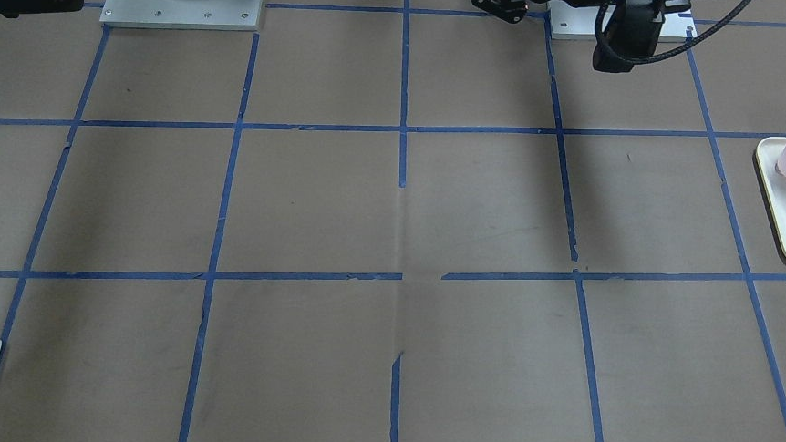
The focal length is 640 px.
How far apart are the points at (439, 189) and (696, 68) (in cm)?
48.6
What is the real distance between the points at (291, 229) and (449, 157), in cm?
25.2
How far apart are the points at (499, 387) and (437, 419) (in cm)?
8.5
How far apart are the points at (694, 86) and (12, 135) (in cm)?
105.1
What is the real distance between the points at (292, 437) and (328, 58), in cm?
57.6
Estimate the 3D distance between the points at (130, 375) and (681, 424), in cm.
67.2
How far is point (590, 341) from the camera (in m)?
0.82
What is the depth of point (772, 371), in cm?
80.8
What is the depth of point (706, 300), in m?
0.86
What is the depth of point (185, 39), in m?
1.04
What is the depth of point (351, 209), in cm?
89.9
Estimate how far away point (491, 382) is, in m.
0.79
